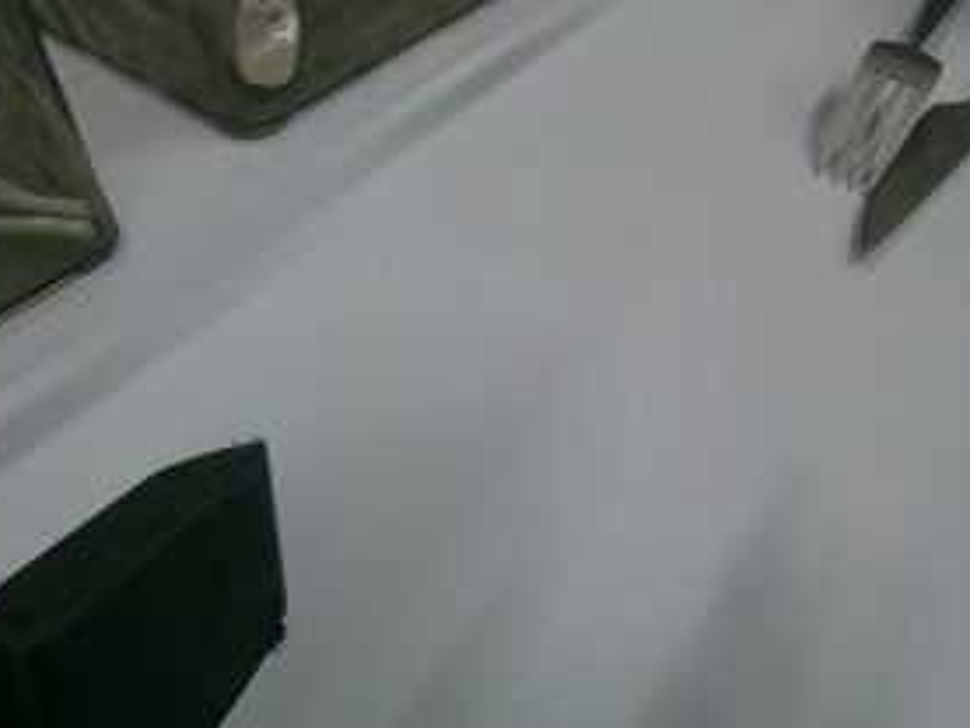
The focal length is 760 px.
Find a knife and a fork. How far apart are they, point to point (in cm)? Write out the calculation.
Knife: pixel (954, 127), depth ≈ 25.7 cm
Fork: pixel (866, 127), depth ≈ 23.1 cm
Offset in the image plane ≈ 4.1 cm
Depth offset = 25.7 − 23.1 = 2.6 cm
Distance = √(offset in the image plane² + depth offset²) = √(4.1² + 2.6²) = 4.9 cm
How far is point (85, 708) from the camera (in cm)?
5.7
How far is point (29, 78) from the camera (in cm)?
14.1
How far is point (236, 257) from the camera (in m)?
0.181
